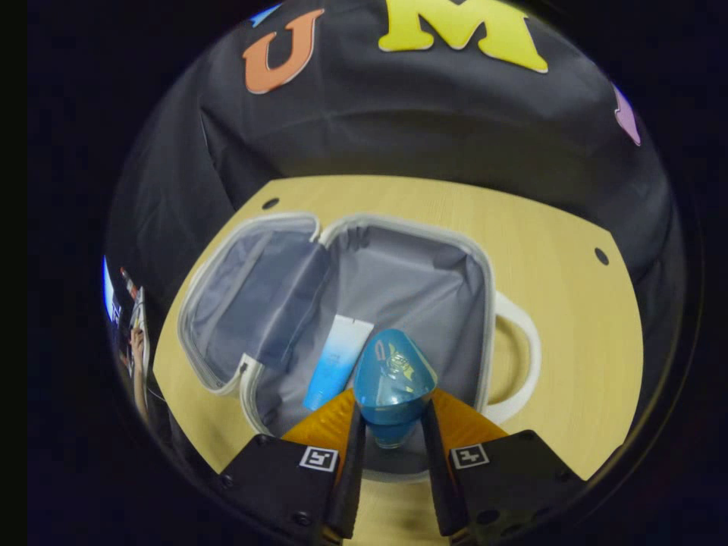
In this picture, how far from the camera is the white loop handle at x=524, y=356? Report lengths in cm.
about 23.3 cm
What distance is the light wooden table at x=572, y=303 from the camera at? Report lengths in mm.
about 257 mm
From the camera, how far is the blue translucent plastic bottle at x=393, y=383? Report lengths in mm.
about 99 mm
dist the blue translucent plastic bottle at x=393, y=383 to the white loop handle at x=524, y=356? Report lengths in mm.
about 227 mm
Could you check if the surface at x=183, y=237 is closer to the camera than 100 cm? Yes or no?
yes
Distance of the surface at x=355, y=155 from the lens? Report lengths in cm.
about 55.0 cm
